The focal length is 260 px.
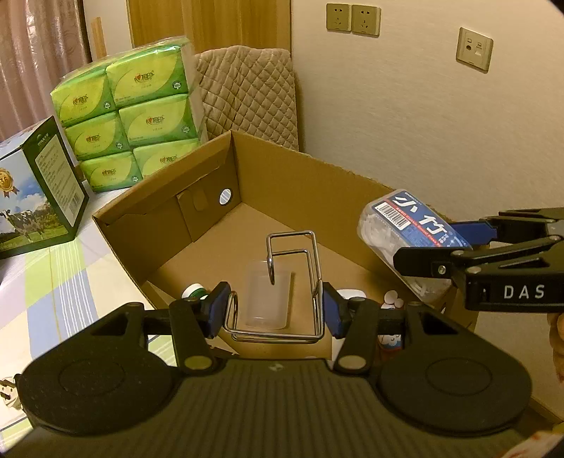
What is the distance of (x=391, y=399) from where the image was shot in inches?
1.73

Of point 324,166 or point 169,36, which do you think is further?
point 169,36

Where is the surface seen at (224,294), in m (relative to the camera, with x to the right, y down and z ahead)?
(-0.026, 0.037, 0.132)

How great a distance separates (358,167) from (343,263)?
573 millimetres

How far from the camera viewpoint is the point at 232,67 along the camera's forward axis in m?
0.581

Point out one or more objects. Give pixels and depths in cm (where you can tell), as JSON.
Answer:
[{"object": "chrome wire rack", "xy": [289, 251]}, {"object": "clear plastic cup", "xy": [268, 299]}, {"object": "quilted cushion", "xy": [247, 92], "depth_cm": 64.4}, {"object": "green-capped bottle", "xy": [193, 291]}, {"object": "milk carton box", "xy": [39, 197]}, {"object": "checked cloth", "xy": [53, 282], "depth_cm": 30.7}]

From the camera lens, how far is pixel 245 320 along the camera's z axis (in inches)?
11.01

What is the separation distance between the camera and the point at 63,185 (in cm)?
35.0

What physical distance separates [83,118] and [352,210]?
1.510ft

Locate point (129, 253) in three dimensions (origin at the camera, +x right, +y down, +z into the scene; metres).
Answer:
(-0.176, 0.037, 0.282)

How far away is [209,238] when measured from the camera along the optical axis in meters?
0.370

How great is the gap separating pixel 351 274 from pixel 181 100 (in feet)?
1.183

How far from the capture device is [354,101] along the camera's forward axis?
2.282 feet

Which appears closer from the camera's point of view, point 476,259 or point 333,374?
point 333,374

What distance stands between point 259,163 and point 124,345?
0.300 m

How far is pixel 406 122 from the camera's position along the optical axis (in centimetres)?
61.2

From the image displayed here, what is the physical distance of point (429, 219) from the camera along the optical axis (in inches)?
6.69

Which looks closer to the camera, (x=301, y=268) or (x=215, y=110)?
(x=301, y=268)
